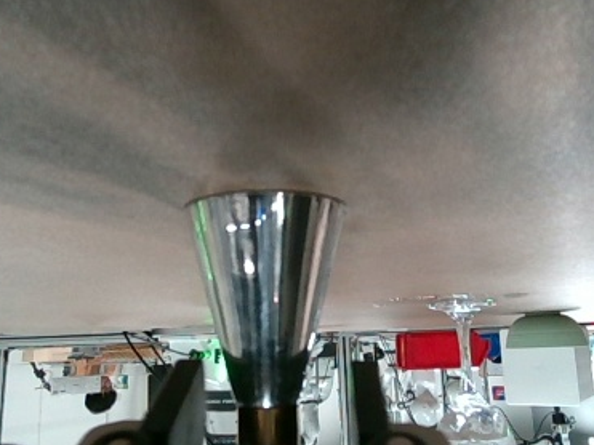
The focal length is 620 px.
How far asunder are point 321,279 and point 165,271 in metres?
0.143

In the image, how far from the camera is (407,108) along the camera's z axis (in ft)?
0.300

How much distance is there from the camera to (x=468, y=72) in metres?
0.080

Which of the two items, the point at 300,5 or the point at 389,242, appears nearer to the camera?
the point at 300,5

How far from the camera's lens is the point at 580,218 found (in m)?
0.188

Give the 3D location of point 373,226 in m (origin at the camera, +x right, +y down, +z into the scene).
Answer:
(0.023, 0.001, 0.188)

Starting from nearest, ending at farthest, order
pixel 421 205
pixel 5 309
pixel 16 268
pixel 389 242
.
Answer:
pixel 421 205, pixel 389 242, pixel 16 268, pixel 5 309

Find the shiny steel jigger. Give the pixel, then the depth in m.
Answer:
(263, 274), 0.143 m

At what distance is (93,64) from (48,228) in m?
0.111

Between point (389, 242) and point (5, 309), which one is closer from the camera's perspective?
point (389, 242)

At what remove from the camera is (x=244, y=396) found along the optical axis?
14.8 centimetres

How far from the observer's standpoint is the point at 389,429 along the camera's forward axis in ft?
0.413

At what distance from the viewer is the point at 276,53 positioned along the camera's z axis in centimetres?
7.3

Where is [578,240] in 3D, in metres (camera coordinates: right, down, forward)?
(0.107, 0.007, 0.234)

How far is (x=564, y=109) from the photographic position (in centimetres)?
9.4

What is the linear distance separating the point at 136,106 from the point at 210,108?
10mm

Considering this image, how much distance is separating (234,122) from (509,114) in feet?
0.142

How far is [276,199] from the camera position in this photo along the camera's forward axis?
138mm
